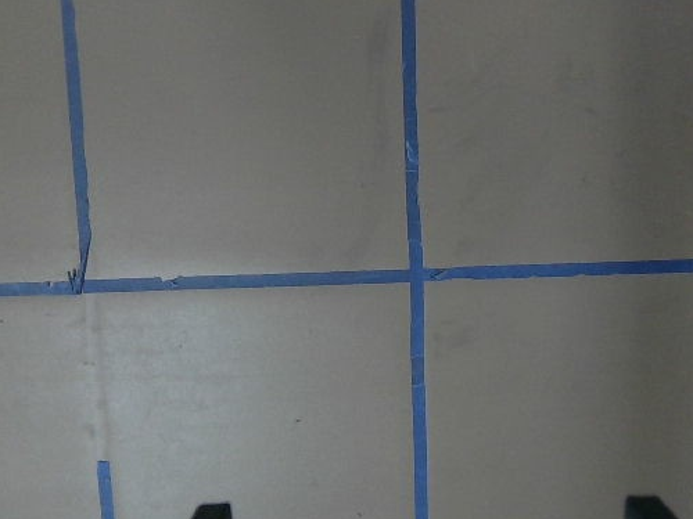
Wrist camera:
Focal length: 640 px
The surface at column 331, row 49 is at a depth of 0.47 m.
The surface at column 611, row 389 lies at roughly 0.48 m from the camera.
The distance from the camera to the surface at column 186, row 69 is 0.48 m.
The camera sees the surface at column 428, row 382 at a depth of 0.49 m.
